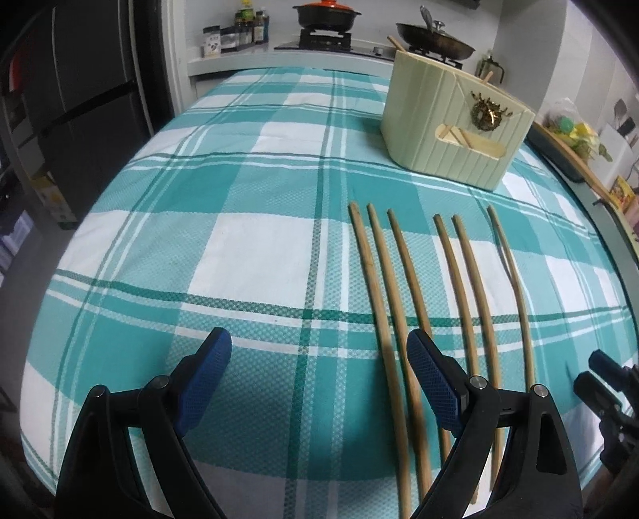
Input: Is the distance from the camera to point (x=466, y=79) greater than the distance to point (x=133, y=377)? True or false?
Output: True.
Input: Is point (x=239, y=232) farther from the camera than point (x=228, y=446), or is it the other way around?
Output: point (x=239, y=232)
Input: Can you estimate how far point (x=239, y=232) is from point (x=466, y=79)? Report lengths in inches.
Output: 9.6
Input: What is the direct line distance between point (x=228, y=446) and point (x=325, y=397)? Report lengths in inches.
Output: 2.3
